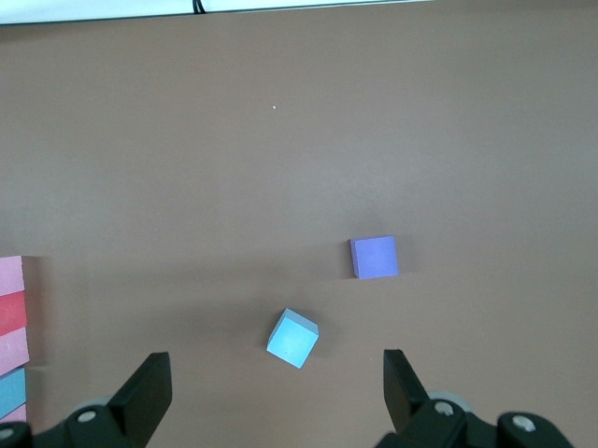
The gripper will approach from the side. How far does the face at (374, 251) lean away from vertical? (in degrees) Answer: 88
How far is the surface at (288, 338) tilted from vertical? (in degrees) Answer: 90
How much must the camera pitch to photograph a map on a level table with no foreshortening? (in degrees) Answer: 1
